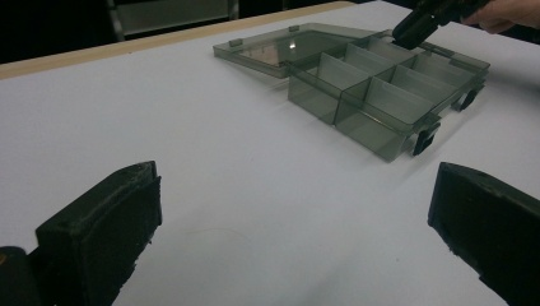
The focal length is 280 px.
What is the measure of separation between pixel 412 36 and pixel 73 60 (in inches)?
16.38

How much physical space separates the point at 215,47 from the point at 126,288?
0.301m

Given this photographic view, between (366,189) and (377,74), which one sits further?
(377,74)

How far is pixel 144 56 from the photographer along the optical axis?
0.358 meters

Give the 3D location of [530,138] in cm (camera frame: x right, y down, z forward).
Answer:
(26.9, -1.5, 28.4)

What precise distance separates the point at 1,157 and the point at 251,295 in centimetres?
22.4

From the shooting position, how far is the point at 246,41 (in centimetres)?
40.0

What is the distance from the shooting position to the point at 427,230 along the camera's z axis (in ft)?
0.635

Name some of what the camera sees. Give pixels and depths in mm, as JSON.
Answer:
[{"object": "box", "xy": [382, 96], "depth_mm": 266}]

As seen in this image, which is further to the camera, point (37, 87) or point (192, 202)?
point (37, 87)

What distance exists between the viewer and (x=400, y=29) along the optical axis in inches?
13.59

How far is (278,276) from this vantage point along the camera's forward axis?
16.3cm

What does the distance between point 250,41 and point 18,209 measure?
1.080ft

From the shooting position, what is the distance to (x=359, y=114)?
0.243m

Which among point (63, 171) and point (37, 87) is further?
point (37, 87)

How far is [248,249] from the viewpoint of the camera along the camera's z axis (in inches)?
6.84

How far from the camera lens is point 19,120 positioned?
25.1cm

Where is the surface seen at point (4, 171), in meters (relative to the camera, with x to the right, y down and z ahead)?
(-0.200, 0.014, 0.207)
